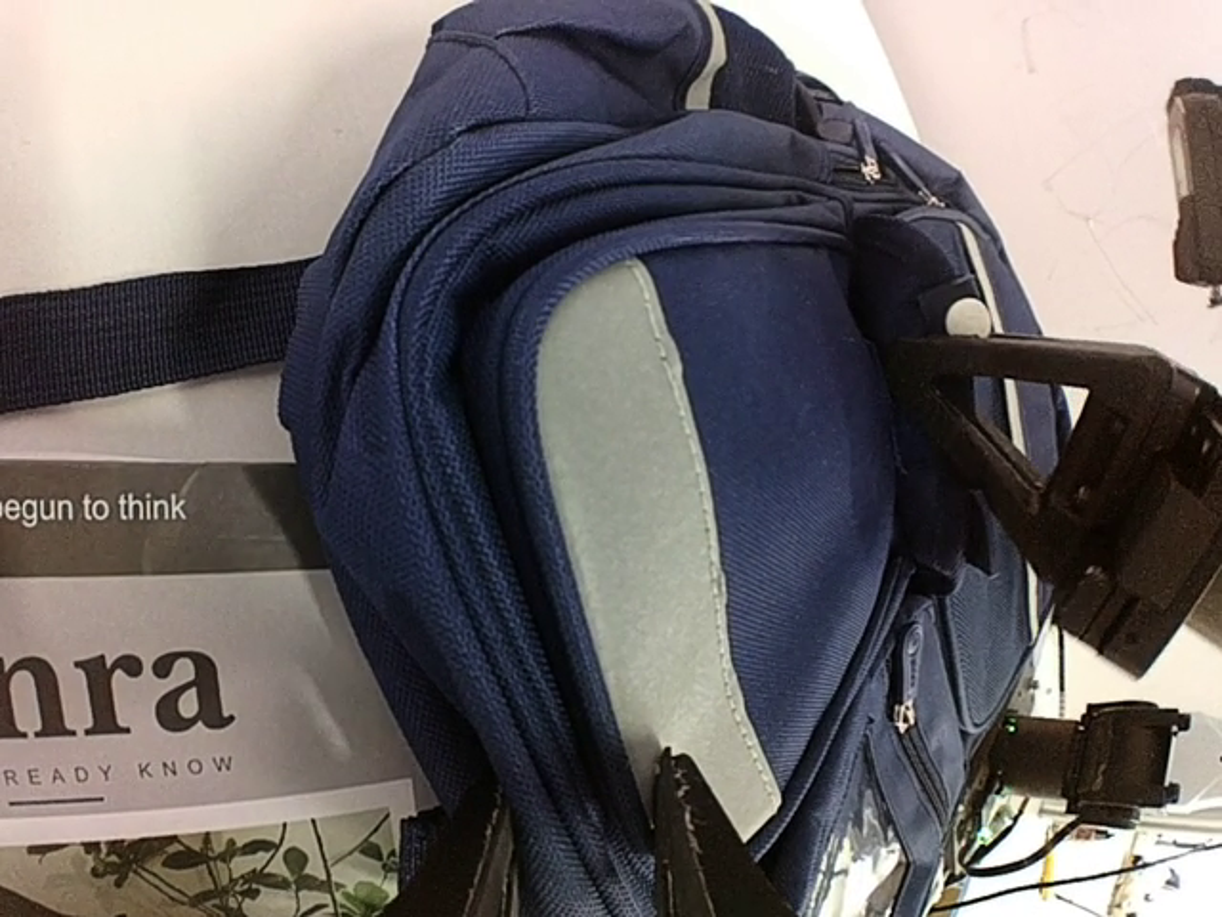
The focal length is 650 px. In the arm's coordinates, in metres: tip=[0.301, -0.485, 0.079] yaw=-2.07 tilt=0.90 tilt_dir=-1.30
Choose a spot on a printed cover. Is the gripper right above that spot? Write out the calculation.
Printed cover: pixel (155, 669)
Spot straight below the gripper: (597, 775)
Error right in the picture ≈ -0.060 m
Error up in the picture ≈ 0.015 m
Picture right, in the arm's axes = (cos(yaw), sin(yaw)) = (cos(-2.07), sin(-2.07)) = (-0.479, -0.878)
Picture up, in the arm's axes = (-sin(yaw), cos(yaw)) = (0.878, -0.479)
Move = error right × picture right + error up × picture up = -0.060 × (-0.479, -0.878) + 0.015 × (0.878, -0.479) = (0.042, 0.045) m
Goal = tip + move = (0.301, -0.485) + (0.042, 0.045) = (0.343, -0.440) m
Length of the move = √(0.042² + 0.045²) = 0.062 m
Lined up (within 0.02 m)? 0.062 ≥ 0.02, so no
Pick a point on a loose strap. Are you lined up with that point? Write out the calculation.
Loose strap: pixel (134, 331)
Spot straight below the gripper: (597, 775)
Error right in the picture ≈ -0.067 m
Error up in the picture ≈ 0.079 m
Picture right, in the arm's axes = (cos(yaw), sin(yaw)) = (cos(-2.07), sin(-2.07)) = (-0.479, -0.878)
Picture up, in the arm's axes = (-sin(yaw), cos(yaw)) = (0.878, -0.479)
Move = error right × picture right + error up × picture up = -0.067 × (-0.479, -0.878) + 0.079 × (0.878, -0.479) = (0.101, 0.021) m
Goal = tip + move = (0.301, -0.485) + (0.101, 0.021) = (0.402, -0.464) m
Length of the move = √(0.101² + 0.021²) = 0.103 m
Lined up (within 0.02 m)? 0.103 ≥ 0.02, so no
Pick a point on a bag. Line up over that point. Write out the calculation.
Bag: pixel (726, 381)
Spot straight below the gripper: (597, 775)
Error right in the picture ≈ 0.021 m
Error up in the picture ≈ 0.064 m
Picture right, in the arm's axes = (cos(yaw), sin(yaw)) = (cos(-2.07), sin(-2.07)) = (-0.479, -0.878)
Picture up, in the arm's axes = (-sin(yaw), cos(yaw)) = (0.878, -0.479)
Move = error right × picture right + error up × picture up = 0.021 × (-0.479, -0.878) + 0.064 × (0.878, -0.479) = (0.046, -0.049) m
Goal = tip + move = (0.301, -0.485) + (0.046, -0.049) = (0.347, -0.534) m
Length of the move = √(0.046² + (-0.049)²) = 0.067 m
Lined up before moving (within 0.02 m)? 0.067 ≥ 0.02, so no
